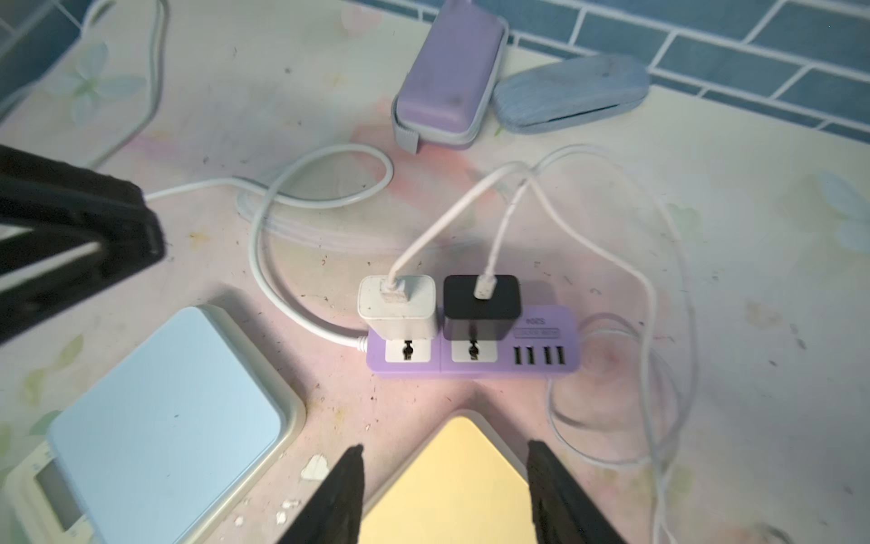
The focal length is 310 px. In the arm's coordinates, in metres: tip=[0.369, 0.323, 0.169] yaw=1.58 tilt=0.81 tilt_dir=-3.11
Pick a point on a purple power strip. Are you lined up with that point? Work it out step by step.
Purple power strip: pixel (539, 350)
Where the gripper would land if it went straight down: (444, 426)
Error right in the image ≈ 0.070 m
Error up in the image ≈ 0.048 m
Image right, in the arm's axes = (cos(yaw), sin(yaw)) = (cos(1.58), sin(1.58)) = (-0.009, 1.000)
Image up, in the arm's axes = (-sin(yaw), cos(yaw)) = (-1.000, -0.009)
Move = error right * image right + error up * image up = 0.070 * (-0.009, 1.000) + 0.048 * (-1.000, -0.009) = (-0.049, 0.070) m
New position = tip + move = (0.369, 0.323) + (-0.049, 0.070) = (0.320, 0.393) m
Length of the move = sqrt((-0.049)^2 + 0.070^2) = 0.085 m
Lined up (within 0.02 m)? 0.085 >= 0.02, so no
